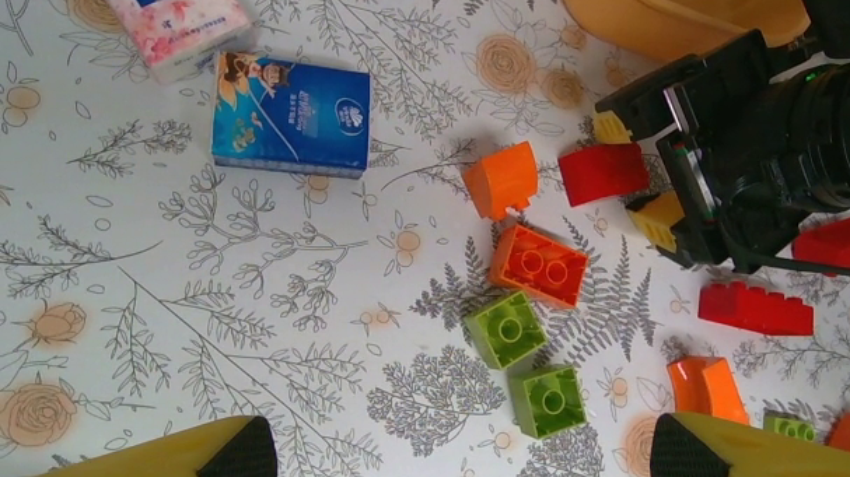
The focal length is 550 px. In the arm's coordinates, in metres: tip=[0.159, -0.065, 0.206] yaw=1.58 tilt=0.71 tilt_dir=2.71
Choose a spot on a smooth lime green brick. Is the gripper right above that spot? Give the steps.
Smooth lime green brick: pixel (546, 396)
Spot straight below the gripper: (326, 374)
Offset right in the picture ≈ 0.115 m
Offset up in the picture ≈ -0.014 m
Picture right, in the arm's axes = (cos(yaw), sin(yaw)) = (cos(1.58), sin(1.58)) = (-0.009, 1.000)
Picture up, in the arm's axes = (-sin(yaw), cos(yaw)) = (-1.000, -0.009)
Move = offset right * picture right + offset up * picture up = 0.115 * (-0.009, 1.000) + (-0.014) * (-1.000, -0.009) = (0.013, 0.115) m
New position = tip + move = (0.159, -0.065) + (0.013, 0.115) = (0.172, 0.050) m
Distance to move = sqrt(0.013^2 + 0.115^2) = 0.116 m
Lined up (within 0.02 m)? 0.116 >= 0.02, so no
